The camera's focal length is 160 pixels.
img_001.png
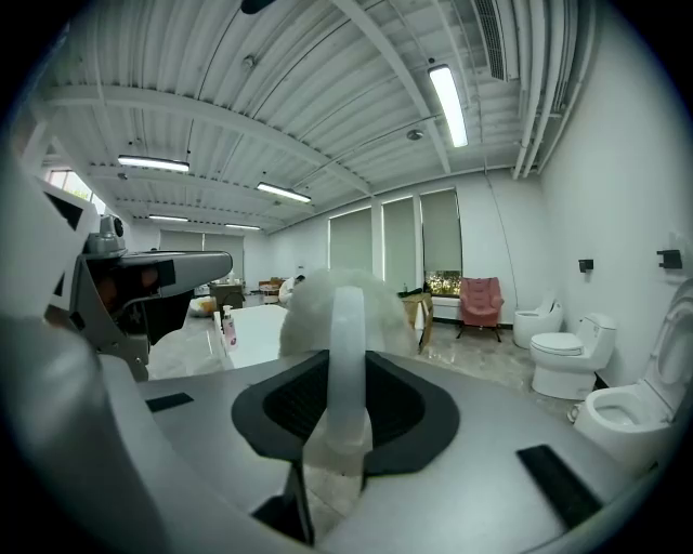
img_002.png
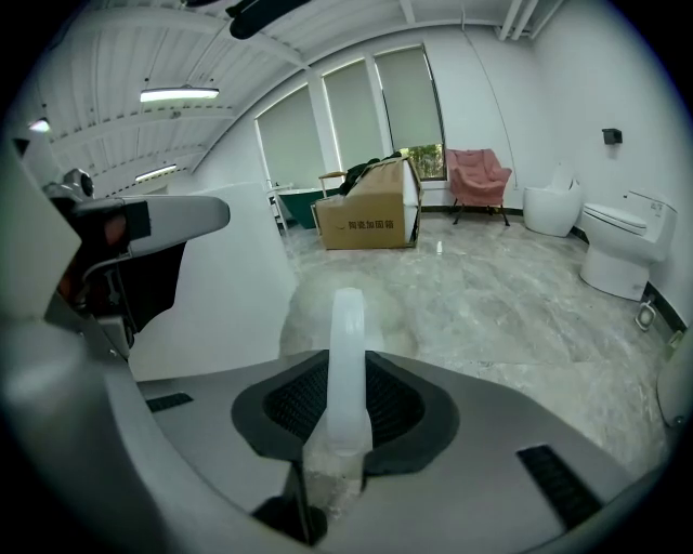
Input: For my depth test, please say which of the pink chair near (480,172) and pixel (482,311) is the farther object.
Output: pink chair near (480,172)
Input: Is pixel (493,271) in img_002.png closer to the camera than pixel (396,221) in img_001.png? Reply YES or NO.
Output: YES
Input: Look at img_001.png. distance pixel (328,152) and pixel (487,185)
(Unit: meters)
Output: 2.84
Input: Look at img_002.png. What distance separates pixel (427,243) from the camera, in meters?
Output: 1.25
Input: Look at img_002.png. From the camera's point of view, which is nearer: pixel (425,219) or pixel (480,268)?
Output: pixel (480,268)
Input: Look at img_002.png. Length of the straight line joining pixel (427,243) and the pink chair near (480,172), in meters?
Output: 1.41
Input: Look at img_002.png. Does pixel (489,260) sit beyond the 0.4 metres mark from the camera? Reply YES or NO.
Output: YES
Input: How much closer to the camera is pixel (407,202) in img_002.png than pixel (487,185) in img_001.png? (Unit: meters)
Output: 1.18
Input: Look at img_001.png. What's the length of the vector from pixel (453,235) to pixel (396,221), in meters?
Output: 1.24
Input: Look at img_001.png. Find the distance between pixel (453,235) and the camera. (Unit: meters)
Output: 2.79
